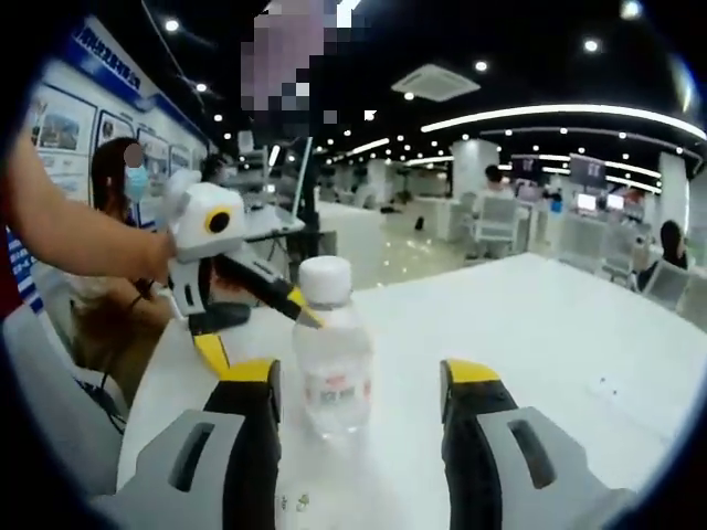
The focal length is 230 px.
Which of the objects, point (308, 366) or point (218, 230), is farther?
point (218, 230)

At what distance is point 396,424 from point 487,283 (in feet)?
1.493

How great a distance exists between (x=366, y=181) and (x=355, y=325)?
16.530 ft

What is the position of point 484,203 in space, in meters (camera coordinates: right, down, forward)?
(1.314, -0.597, 2.149)

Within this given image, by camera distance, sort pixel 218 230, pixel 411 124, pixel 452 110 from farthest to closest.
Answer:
pixel 411 124 → pixel 452 110 → pixel 218 230

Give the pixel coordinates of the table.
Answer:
[574,331]

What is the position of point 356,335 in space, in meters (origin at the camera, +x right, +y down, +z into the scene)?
(-0.001, 0.050, 0.152)

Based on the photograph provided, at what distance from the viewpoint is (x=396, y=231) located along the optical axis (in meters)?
4.681

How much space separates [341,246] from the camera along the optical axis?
1.900m

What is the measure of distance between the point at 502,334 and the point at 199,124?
504.0cm

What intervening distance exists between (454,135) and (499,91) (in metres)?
2.106

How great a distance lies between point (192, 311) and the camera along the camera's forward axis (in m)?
0.162

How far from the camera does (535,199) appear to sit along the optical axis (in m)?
2.505

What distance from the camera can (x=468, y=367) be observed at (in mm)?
84

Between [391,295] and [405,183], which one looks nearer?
[391,295]

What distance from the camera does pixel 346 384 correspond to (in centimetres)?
14.8

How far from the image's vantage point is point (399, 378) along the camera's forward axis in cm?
26.3

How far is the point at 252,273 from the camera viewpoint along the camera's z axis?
0.224m
